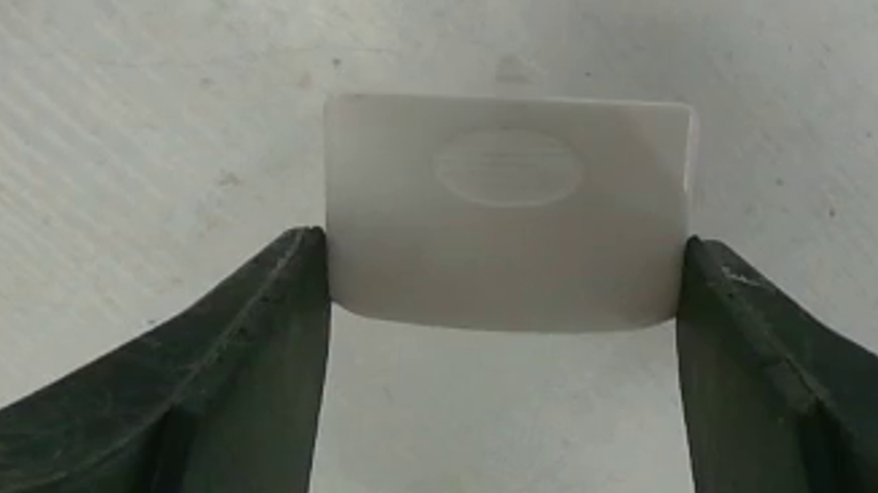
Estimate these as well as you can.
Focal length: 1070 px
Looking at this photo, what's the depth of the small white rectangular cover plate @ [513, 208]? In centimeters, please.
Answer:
Around 15.0 cm.
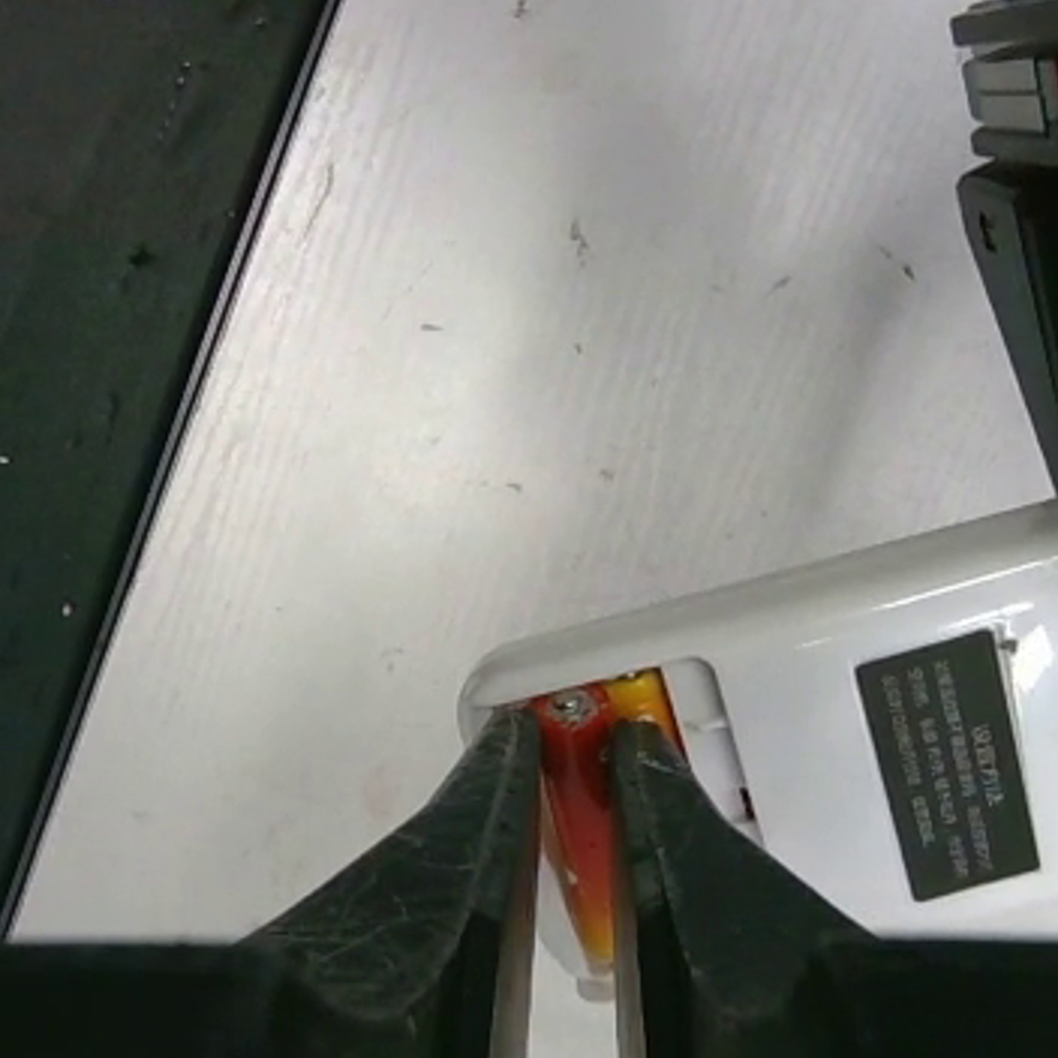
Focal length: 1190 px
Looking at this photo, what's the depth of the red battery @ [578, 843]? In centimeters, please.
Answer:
Around 14.8 cm.
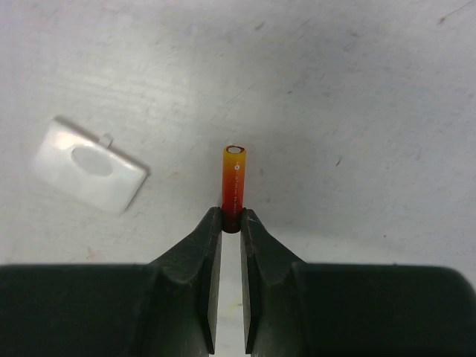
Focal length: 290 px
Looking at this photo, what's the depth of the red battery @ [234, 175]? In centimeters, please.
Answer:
Around 13.1 cm.
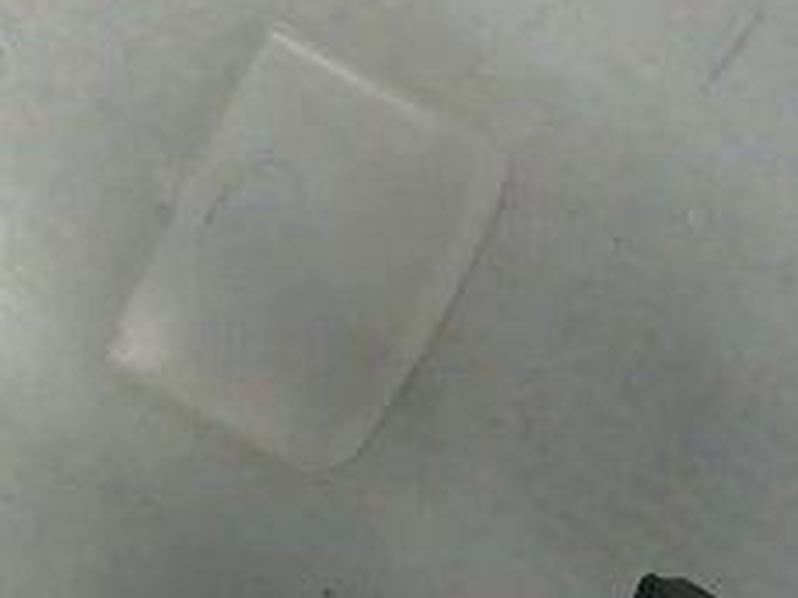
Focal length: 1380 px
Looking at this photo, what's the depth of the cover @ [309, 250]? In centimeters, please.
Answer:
Around 17.8 cm.
